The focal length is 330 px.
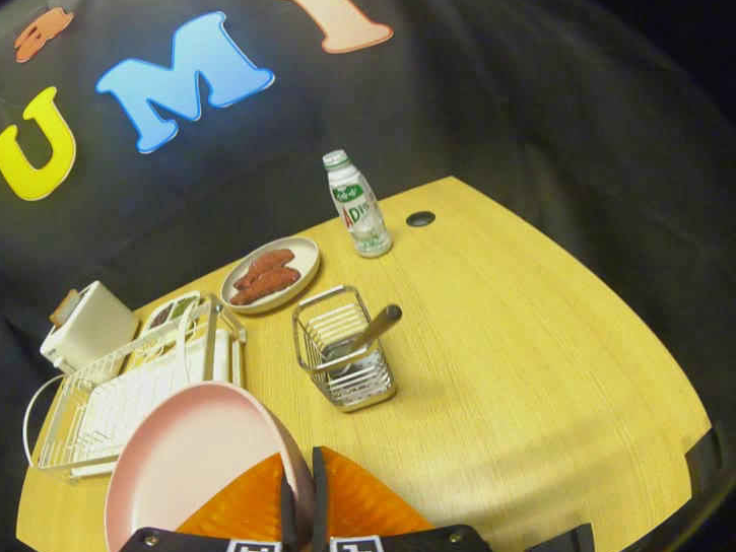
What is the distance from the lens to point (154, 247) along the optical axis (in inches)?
26.11

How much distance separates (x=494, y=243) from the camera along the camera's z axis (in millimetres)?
460

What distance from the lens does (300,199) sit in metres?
0.687

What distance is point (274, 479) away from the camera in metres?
0.095

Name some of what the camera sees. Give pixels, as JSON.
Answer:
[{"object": "square wire basket", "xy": [346, 361]}, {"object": "white wire dish rack", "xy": [105, 408]}]

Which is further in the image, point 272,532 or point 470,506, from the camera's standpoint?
point 470,506

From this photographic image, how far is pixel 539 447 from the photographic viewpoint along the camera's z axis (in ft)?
0.669

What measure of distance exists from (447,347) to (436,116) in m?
0.570

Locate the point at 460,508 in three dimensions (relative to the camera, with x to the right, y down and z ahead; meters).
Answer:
(0.080, 0.189, 0.181)

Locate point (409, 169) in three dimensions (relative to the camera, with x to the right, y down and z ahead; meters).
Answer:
(0.098, -0.266, 0.693)

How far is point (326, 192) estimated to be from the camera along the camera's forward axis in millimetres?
690

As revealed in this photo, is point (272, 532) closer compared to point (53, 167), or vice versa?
point (272, 532)

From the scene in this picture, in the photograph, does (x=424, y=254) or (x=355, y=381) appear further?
(x=424, y=254)

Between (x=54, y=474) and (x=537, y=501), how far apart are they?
75.5cm

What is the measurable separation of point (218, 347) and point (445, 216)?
1.445ft

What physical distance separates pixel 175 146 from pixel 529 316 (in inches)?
27.80

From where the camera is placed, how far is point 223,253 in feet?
2.345

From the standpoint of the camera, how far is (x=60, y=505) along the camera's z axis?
0.224 meters
